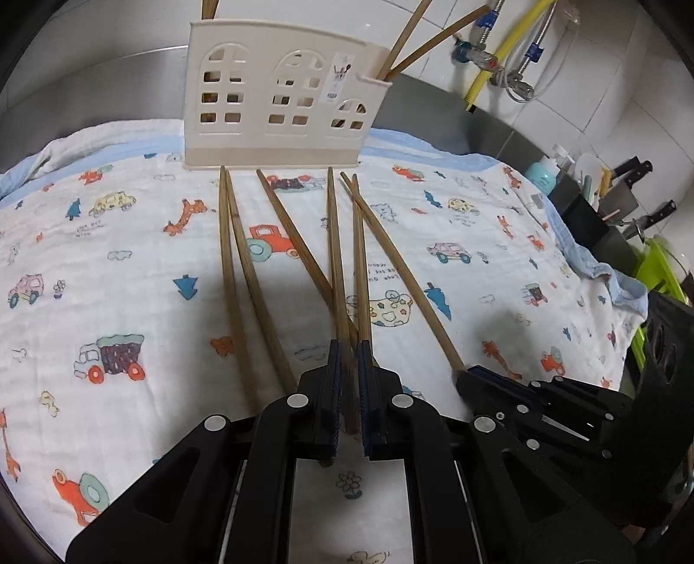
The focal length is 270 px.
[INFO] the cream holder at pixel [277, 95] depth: 0.18 metres
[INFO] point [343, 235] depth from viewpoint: 0.21 metres
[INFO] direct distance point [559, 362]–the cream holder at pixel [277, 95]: 0.37 metres
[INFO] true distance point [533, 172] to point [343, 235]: 0.46 metres
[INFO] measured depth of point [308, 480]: 0.10 metres
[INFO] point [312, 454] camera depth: 0.07 metres
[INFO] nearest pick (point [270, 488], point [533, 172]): point [270, 488]
